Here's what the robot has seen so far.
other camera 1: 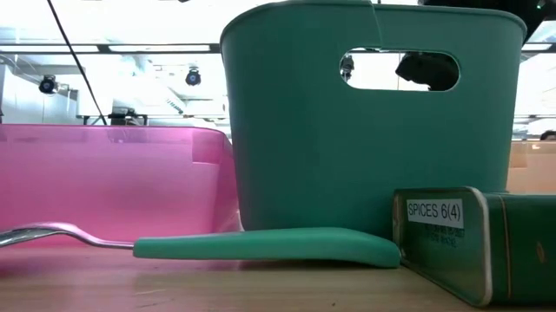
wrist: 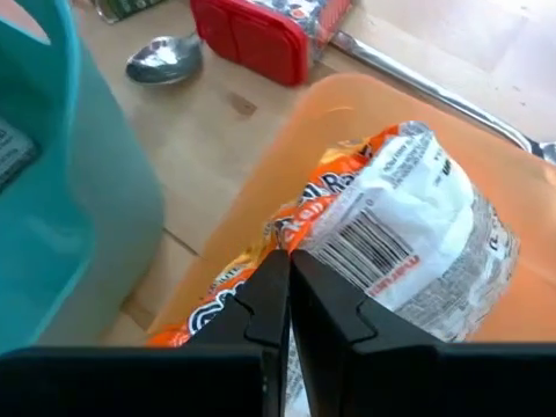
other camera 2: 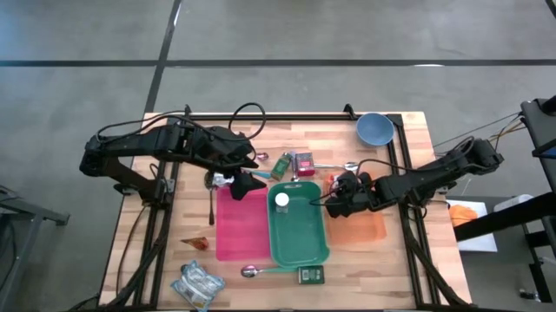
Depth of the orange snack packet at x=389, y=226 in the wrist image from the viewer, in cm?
11.1 centimeters.

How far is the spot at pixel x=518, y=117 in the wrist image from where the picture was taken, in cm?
20.3 centimeters.

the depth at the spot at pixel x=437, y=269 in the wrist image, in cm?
11.7 centimeters.

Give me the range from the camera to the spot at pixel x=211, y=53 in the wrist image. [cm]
22.6 centimeters.

